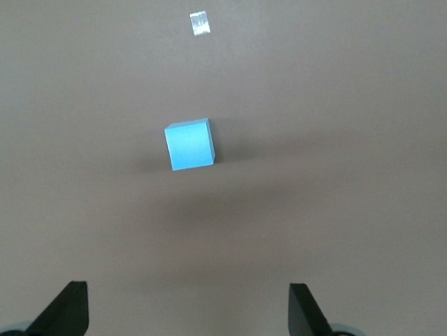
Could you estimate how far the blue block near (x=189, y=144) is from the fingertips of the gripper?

327 mm.

